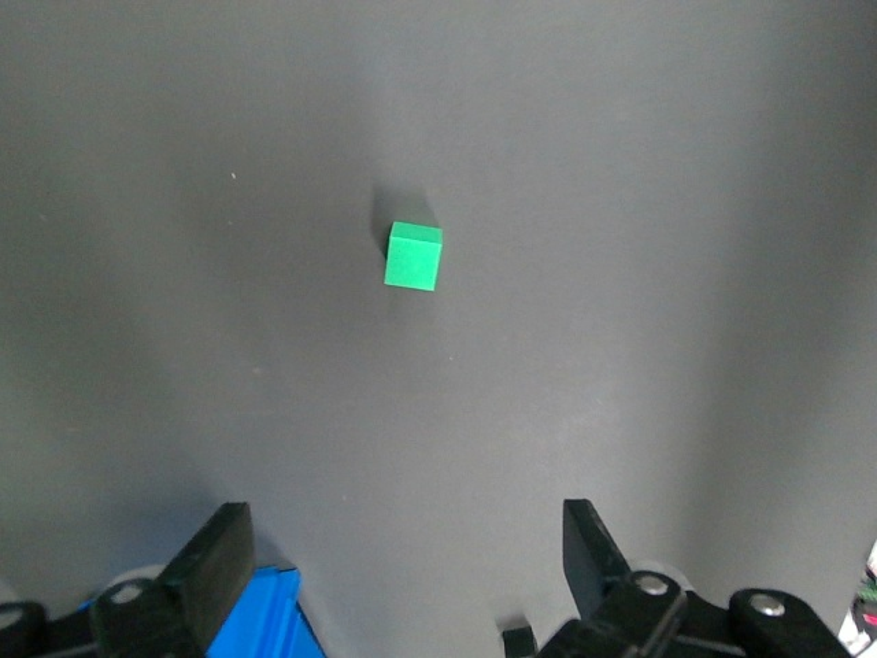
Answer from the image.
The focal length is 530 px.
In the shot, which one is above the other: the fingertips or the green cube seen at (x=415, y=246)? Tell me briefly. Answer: The green cube seen at (x=415, y=246) appears above the fingertips in the shot.
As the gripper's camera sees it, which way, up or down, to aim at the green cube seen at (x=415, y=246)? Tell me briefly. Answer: Camera frame says up.
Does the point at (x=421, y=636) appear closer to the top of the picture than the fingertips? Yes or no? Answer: No.
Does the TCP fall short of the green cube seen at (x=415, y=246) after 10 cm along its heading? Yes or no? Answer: yes
